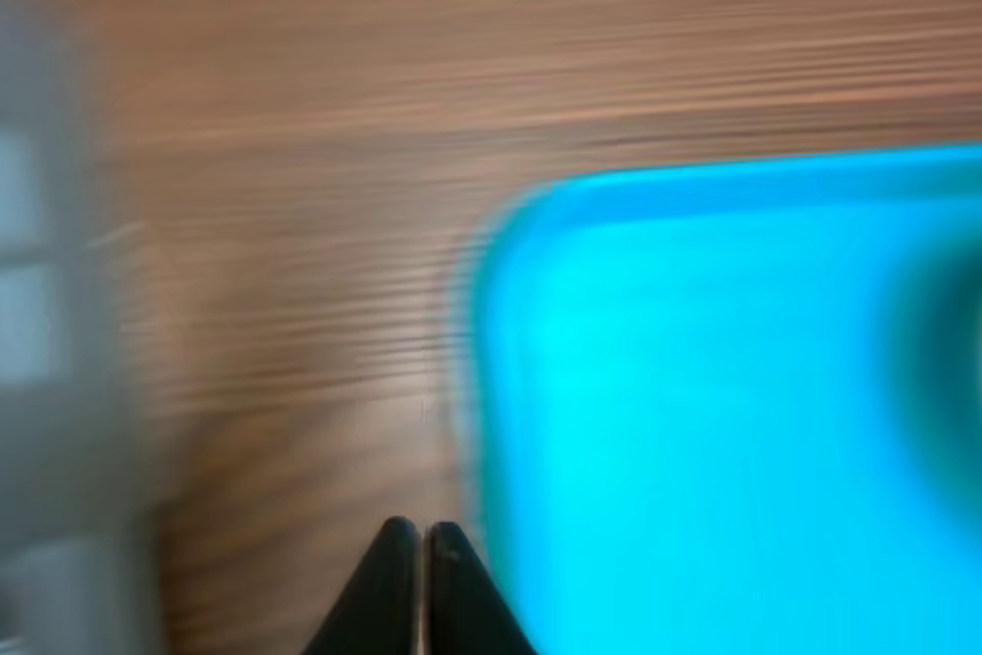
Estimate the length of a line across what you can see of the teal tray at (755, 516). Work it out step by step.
Real size ≈ 17.1 cm
Opposite edges: (481, 410), (980, 410)
Size in the image = 980 − 481 = 499 px
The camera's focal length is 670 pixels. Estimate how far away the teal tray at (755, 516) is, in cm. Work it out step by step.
Distance from the camera = focal length × real size / size in the image = 670 × 17.1 / 499 = 23.0 cm
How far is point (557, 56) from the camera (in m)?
0.228
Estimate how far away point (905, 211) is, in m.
0.228
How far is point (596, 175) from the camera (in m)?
0.209
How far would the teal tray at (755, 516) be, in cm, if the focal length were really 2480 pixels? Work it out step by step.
Distance from the camera = focal length × real size / size in the image = 2480 × 17.1 / 499 = 85.0 cm
